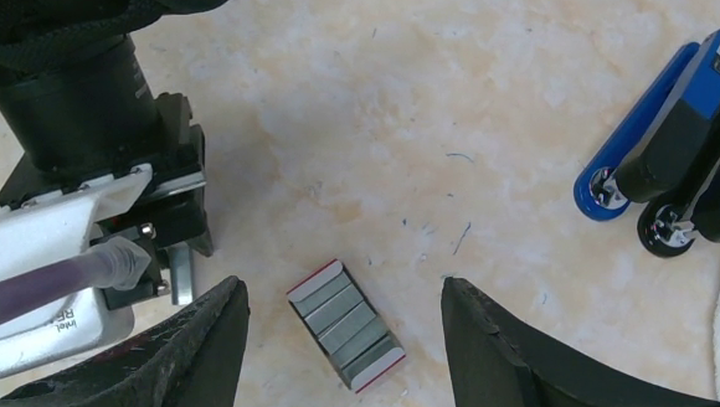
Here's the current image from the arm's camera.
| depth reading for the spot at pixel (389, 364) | 32.5 cm |
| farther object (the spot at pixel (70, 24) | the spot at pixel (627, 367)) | the spot at pixel (627, 367) |
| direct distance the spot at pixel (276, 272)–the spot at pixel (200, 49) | 15.7 cm |
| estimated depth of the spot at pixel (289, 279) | 33.6 cm |
